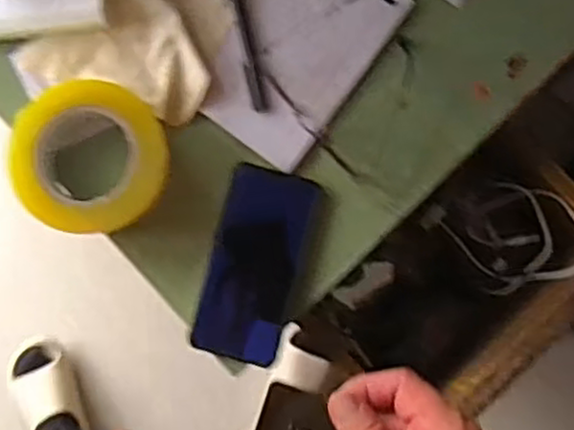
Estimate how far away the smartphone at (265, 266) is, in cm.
60.4
